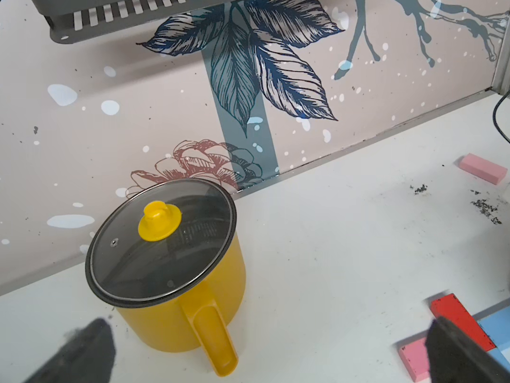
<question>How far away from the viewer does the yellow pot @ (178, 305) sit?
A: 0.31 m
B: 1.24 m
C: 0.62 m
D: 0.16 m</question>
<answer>A: 0.31 m</answer>
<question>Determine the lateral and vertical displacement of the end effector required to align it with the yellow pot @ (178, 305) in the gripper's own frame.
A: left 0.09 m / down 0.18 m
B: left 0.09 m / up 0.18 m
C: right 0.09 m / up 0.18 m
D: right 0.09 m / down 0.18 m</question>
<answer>A: left 0.09 m / down 0.18 m</answer>
